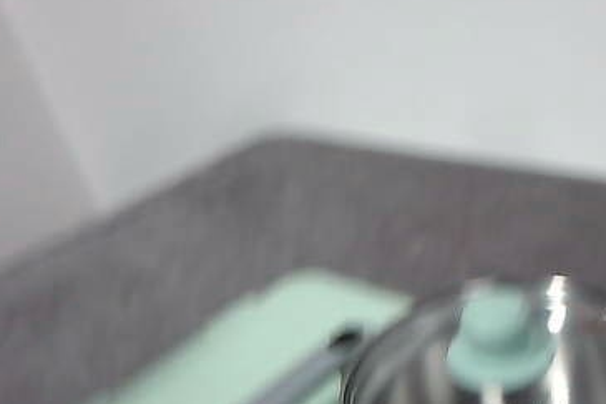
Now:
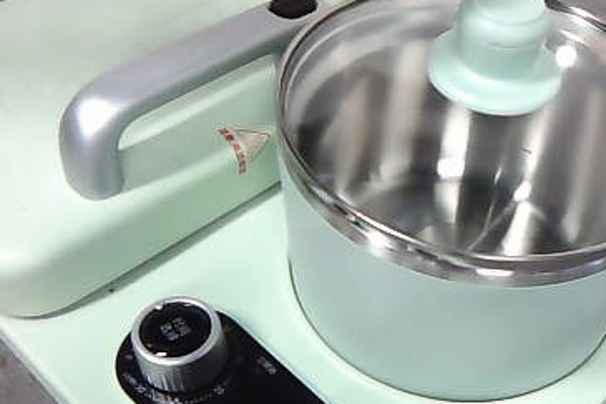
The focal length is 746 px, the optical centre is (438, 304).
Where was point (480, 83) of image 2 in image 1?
[491, 364]
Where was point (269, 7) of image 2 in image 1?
[327, 344]
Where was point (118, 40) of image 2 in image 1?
[221, 390]
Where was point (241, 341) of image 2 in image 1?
out of view
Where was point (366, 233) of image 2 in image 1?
out of view
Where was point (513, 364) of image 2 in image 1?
out of view
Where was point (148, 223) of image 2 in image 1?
out of view
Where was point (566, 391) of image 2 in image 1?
out of view
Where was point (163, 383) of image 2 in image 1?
out of view
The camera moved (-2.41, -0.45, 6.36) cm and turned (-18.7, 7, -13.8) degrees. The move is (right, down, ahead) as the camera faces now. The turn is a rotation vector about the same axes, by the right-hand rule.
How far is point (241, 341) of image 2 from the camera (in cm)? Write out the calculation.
Match in image 1: out of view, so can't triangulate
Depth: about 31.0 cm
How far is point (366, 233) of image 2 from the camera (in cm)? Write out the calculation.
Match in image 1: out of view, so can't triangulate
Depth: about 24.1 cm
